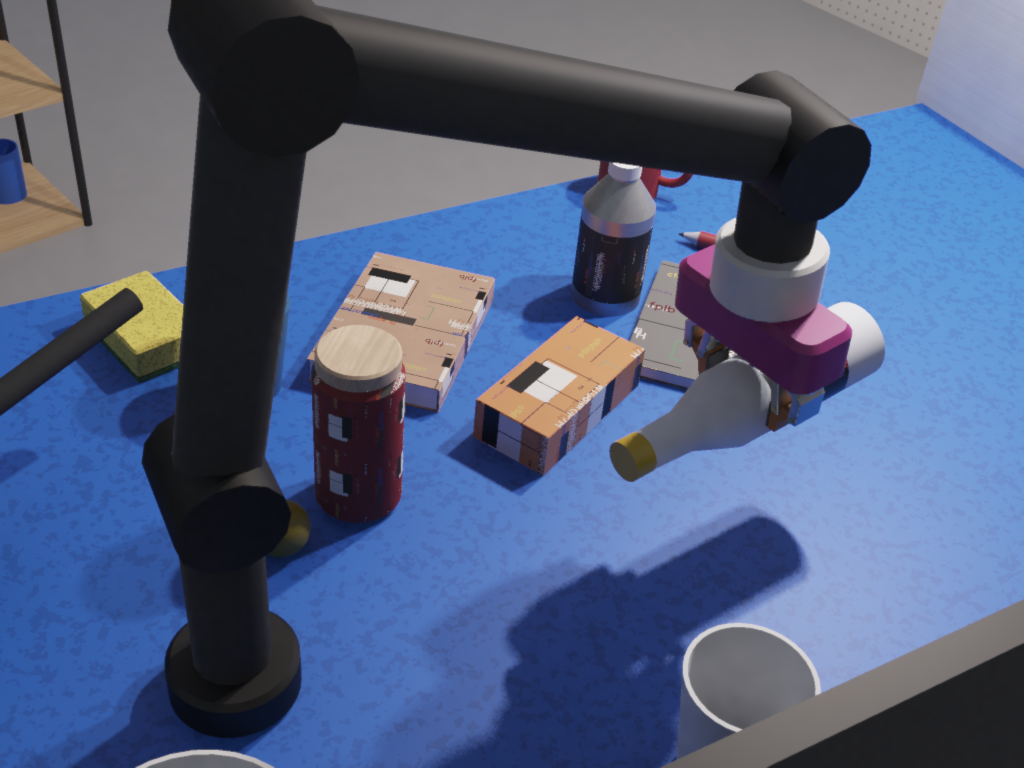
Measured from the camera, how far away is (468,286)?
1169mm

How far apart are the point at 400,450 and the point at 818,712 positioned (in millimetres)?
452

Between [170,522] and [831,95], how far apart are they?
8.615ft

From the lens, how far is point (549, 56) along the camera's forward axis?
0.644 meters

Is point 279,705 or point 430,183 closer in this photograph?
point 279,705

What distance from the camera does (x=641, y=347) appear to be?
109.1 centimetres

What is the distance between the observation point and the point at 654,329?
1.161 m

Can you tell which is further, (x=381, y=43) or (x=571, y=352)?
(x=571, y=352)

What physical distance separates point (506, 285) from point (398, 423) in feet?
1.108

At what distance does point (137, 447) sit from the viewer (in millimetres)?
1008

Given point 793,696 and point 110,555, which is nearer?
point 793,696

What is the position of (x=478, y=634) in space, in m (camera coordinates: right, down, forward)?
(-0.024, 0.179, 0.890)

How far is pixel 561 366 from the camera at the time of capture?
3.483 feet

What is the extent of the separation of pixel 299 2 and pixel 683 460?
60.3 cm

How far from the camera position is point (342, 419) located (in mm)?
889

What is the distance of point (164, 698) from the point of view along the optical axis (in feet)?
2.719

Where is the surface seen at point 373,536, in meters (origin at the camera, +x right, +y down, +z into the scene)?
(-0.106, 0.117, 0.954)

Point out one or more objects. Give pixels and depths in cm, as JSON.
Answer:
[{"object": "sponge", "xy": [147, 331], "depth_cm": 106.7}, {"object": "bottle", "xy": [613, 243], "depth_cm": 114.0}]
